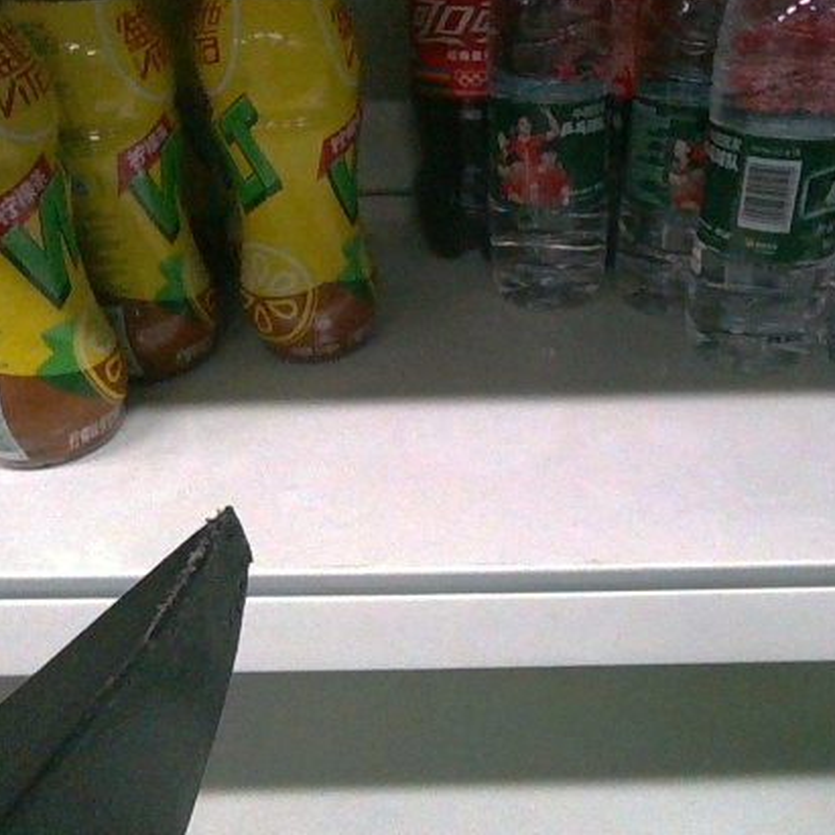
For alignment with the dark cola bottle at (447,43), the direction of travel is left.
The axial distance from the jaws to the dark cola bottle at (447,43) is 39.5 cm.
